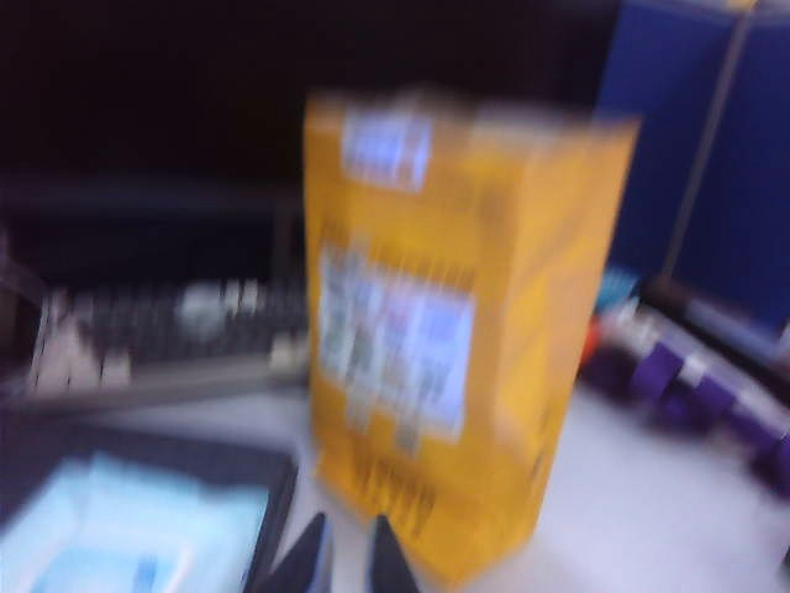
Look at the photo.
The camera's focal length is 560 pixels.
The bag located at (457, 335), relative to the gripper: left side or right side?
Right.

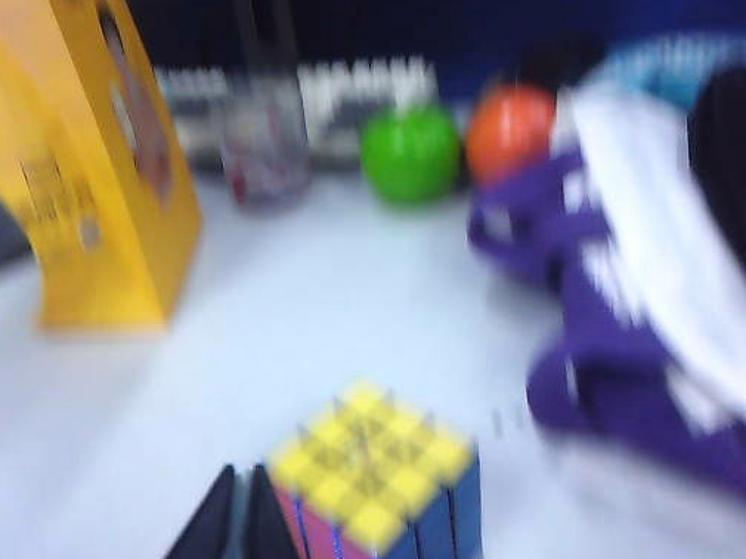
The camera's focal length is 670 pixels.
The cube, relative to the gripper: left side or right side?
Right.

